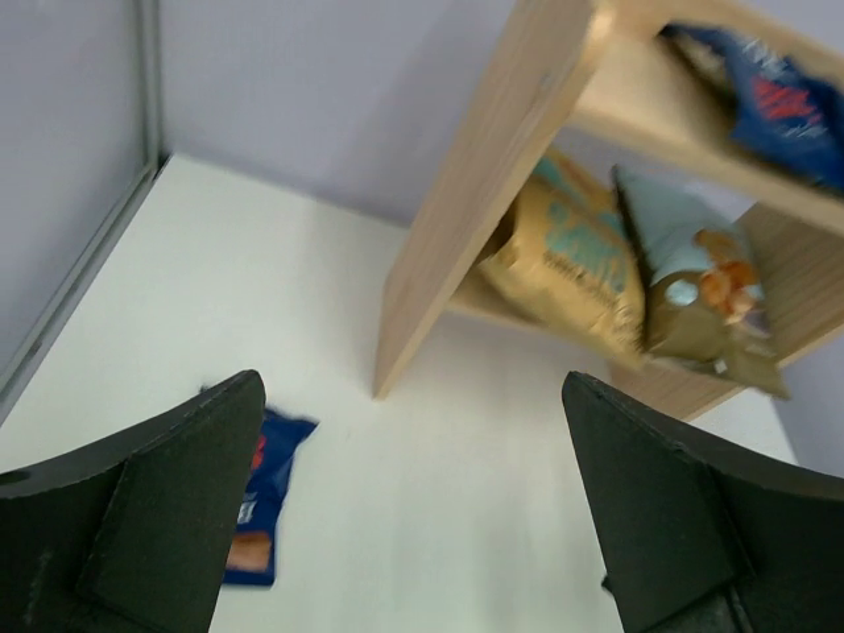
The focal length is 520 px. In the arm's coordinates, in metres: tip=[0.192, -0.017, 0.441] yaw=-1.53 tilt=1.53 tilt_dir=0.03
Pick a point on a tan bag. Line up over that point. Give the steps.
Tan bag: pixel (561, 263)
Going straight down, the gripper lands at: (257, 614)
Offset right in the picture ~ 0.184 m
Offset up in the picture ~ 0.251 m
Picture right, in the arm's axes = (cos(yaw), sin(yaw)) = (cos(-1.53), sin(-1.53)) = (0.041, -0.999)
Picture up, in the arm's axes = (-sin(yaw), cos(yaw)) = (0.999, 0.041)
Move = offset right * picture right + offset up * picture up = 0.184 * (0.041, -0.999) + 0.251 * (0.999, 0.041) = (0.258, -0.174) m
Target = tip + move = (0.192, -0.017) + (0.258, -0.174) = (0.450, -0.191) m
Distance to move = sqrt(0.258**2 + (-0.174)**2) = 0.311 m
Lined up already (within 0.02 m)? 0.311 >= 0.02, so no
